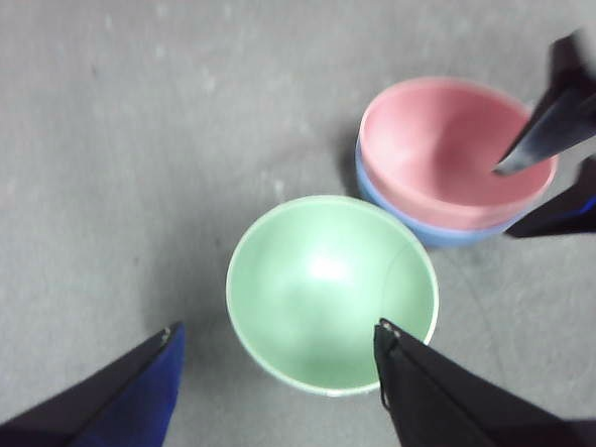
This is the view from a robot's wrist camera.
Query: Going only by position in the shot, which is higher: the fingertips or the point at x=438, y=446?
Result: the fingertips
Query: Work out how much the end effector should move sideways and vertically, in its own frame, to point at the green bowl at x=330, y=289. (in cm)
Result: 4.2 cm to the right, 10.1 cm down
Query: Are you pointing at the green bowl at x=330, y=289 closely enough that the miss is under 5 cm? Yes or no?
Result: no
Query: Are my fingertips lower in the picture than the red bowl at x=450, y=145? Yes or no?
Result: yes
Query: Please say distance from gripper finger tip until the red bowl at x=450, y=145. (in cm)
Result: 36.7 cm
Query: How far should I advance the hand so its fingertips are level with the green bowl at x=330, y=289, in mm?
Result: 234 mm
